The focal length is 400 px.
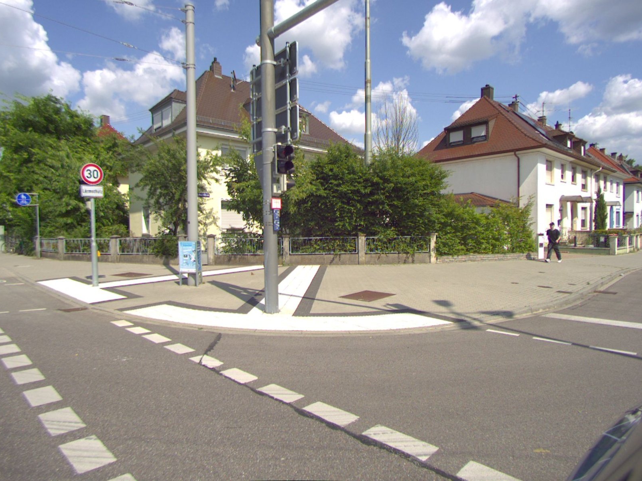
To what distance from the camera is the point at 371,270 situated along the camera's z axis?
46.7 ft

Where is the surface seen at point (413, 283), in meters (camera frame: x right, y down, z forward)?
(2.58, 1.15, 11.41)

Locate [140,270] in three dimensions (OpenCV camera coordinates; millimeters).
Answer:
(-6785, 1095, 14588)

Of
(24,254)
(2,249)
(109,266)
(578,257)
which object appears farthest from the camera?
(2,249)

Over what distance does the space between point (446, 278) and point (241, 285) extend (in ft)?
20.4

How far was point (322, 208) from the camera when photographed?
1611cm

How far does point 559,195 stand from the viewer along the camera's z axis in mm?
27992

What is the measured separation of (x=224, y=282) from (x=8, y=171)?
20.0 m

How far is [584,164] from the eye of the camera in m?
31.9

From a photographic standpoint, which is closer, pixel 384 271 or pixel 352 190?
pixel 384 271

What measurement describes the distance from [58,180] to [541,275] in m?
22.1

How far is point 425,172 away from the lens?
1686 centimetres

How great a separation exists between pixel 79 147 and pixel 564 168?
109 feet

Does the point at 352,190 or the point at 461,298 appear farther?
the point at 352,190

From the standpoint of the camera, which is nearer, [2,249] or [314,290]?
[314,290]

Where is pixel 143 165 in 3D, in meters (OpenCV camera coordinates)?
(-7.48, -3.04, 16.31)

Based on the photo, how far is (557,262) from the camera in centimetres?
1685

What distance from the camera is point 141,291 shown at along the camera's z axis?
33.7 feet

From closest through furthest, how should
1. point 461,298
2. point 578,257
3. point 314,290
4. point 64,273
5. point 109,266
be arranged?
1. point 461,298
2. point 314,290
3. point 64,273
4. point 109,266
5. point 578,257

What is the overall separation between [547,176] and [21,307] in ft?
91.5

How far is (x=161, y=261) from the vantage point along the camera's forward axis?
1662 centimetres

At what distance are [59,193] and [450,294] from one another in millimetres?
18778

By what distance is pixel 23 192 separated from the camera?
2269 centimetres
